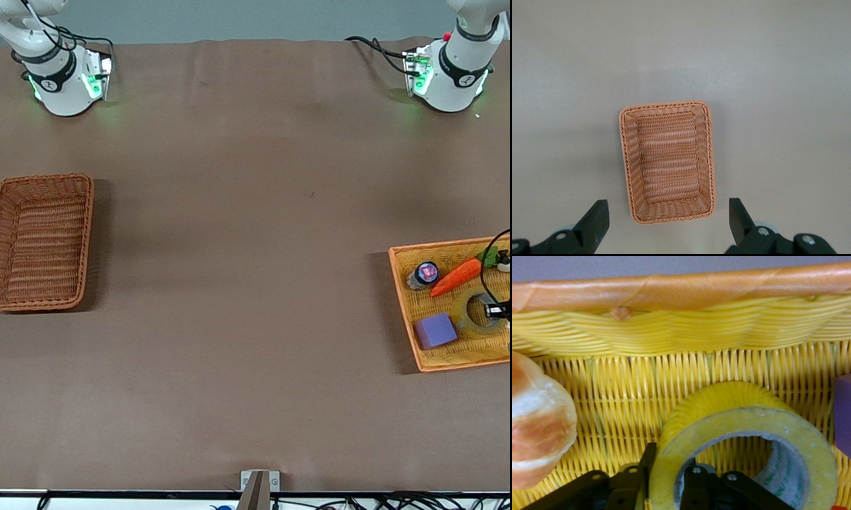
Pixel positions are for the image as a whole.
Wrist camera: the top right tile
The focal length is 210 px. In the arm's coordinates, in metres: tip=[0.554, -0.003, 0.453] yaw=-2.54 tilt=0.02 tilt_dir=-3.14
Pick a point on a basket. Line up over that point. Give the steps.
Basket: pixel (625, 158)
Spot straight below the gripper: (674, 128)
Offset right in the image ≈ -0.132 m
Offset up in the image ≈ -0.068 m
Image right, in the arm's axes = (cos(yaw), sin(yaw)) = (cos(-2.54), sin(-2.54)) = (-0.824, -0.566)
Image up, in the arm's axes = (-sin(yaw), cos(yaw)) = (0.566, -0.824)
Move = offset right × image right + offset up × image up = -0.132 × (-0.824, -0.566) + (-0.068) × (0.566, -0.824) = (0.070, 0.131) m
Goal = tip + move = (0.554, -0.003) + (0.070, 0.131) = (0.624, 0.128) m
Distance to move = √(0.070² + 0.131²) = 0.149 m
Lined up already (within 0.02 m)? 0.149 ≥ 0.02, so no
